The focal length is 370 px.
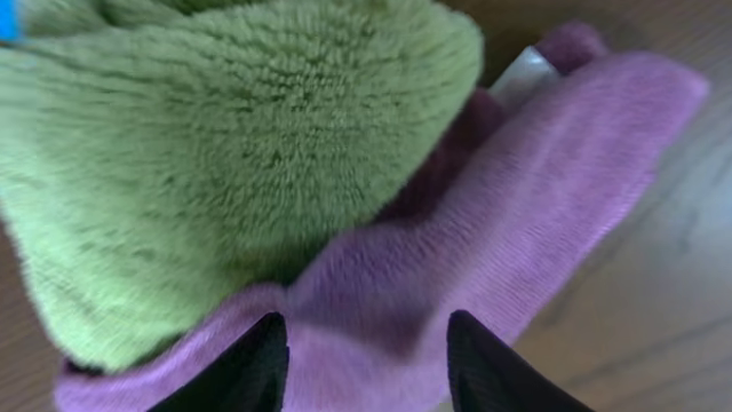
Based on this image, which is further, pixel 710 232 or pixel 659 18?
pixel 710 232

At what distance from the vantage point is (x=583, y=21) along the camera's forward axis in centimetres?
16.0

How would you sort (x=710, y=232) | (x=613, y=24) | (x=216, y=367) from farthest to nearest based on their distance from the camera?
(x=710, y=232)
(x=613, y=24)
(x=216, y=367)

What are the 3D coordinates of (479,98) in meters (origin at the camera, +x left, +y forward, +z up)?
(-0.048, 0.153, 0.043)

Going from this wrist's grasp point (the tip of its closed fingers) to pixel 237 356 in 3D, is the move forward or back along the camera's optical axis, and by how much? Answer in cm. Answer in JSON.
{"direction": "back", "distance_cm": 2.6}

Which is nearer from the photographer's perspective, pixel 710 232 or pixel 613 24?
pixel 613 24

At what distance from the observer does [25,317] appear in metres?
0.158

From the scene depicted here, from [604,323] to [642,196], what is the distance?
66 millimetres

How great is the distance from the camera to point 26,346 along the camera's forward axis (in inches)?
6.29

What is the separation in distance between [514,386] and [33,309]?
0.193m

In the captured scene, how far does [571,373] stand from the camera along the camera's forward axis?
0.190 m

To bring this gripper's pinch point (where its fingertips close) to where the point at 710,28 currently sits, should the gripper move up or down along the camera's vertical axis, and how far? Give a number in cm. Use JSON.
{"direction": "up", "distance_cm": 11.4}

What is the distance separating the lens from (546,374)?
0.188m

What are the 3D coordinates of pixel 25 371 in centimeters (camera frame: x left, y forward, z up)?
(14.8, 16.2, -7.3)

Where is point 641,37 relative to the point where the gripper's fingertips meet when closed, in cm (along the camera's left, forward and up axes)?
(-12.4, 6.9, 10.9)

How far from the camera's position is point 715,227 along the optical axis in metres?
0.184

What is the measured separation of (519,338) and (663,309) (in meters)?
0.078

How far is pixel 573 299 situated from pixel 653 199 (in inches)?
2.42

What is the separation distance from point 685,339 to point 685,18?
158 mm

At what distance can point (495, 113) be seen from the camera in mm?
153

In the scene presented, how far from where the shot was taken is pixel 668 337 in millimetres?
192

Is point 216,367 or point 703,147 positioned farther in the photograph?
point 703,147

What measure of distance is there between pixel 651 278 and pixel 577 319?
0.142 ft

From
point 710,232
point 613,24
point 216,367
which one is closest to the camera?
point 216,367

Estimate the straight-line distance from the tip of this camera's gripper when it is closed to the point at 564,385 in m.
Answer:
0.154

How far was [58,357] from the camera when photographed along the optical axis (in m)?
0.162

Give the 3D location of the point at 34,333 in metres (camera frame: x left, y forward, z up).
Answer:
(0.142, 0.159, -0.056)
